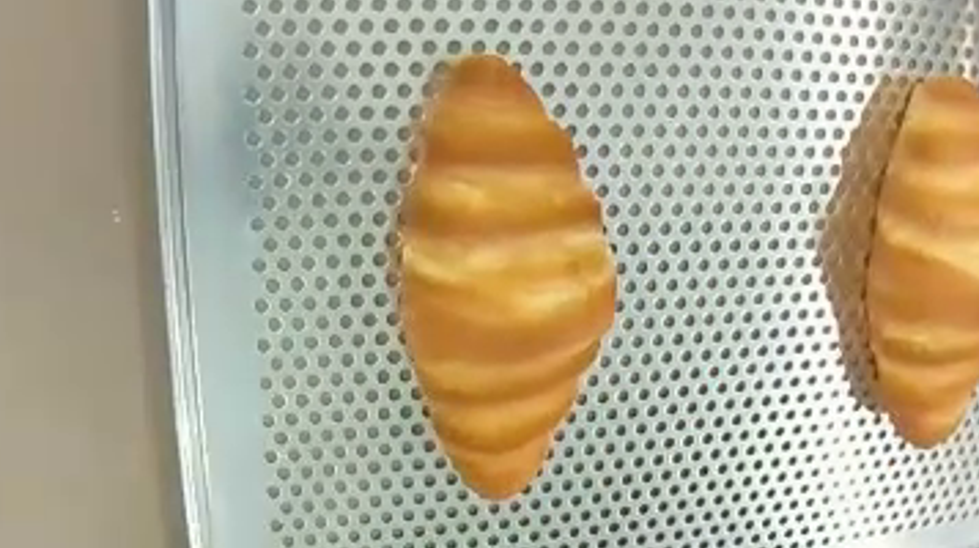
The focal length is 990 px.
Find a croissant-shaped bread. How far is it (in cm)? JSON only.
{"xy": [508, 267], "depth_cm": 28.8}
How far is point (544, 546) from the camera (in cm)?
37.4
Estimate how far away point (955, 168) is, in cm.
31.8
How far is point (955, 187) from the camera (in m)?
0.318
